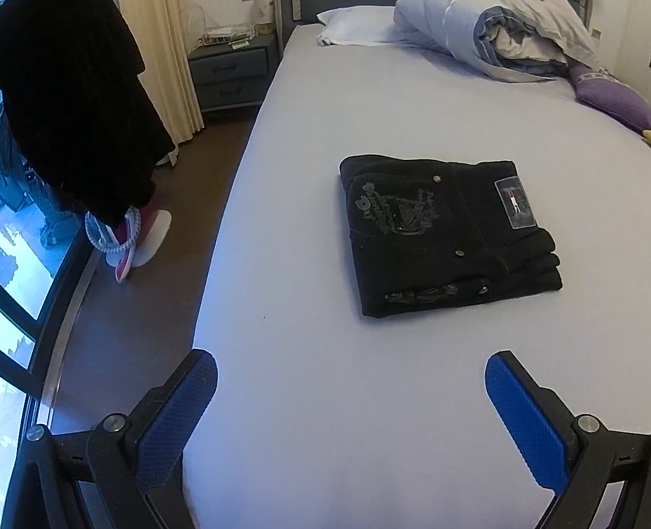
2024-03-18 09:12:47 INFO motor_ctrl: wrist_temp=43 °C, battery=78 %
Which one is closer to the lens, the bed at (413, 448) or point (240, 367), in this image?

The bed at (413, 448)

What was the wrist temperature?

The wrist temperature was 43 °C.

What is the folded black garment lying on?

The folded black garment is lying on the bed's white sheet.

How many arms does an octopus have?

An octopus has eight arms.

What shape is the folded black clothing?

It is roughly rectangular.

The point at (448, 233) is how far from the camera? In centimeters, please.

Around 37.5 centimeters

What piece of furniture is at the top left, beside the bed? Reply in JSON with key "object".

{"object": "nightstand"}

